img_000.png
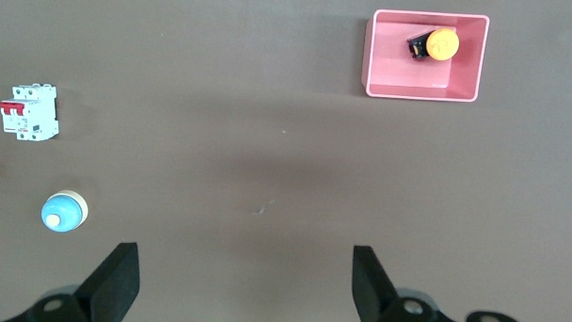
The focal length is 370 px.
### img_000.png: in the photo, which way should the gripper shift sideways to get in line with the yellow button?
right

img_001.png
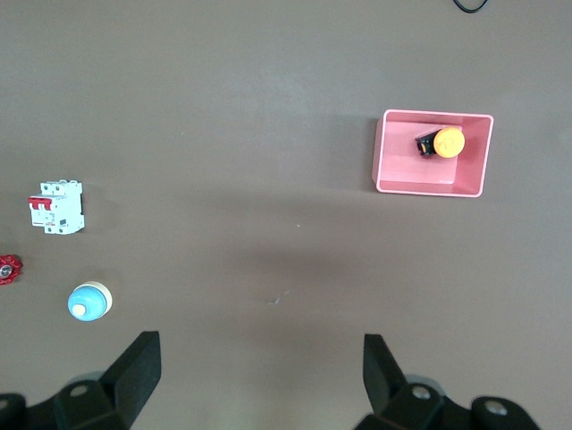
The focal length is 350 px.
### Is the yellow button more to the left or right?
right

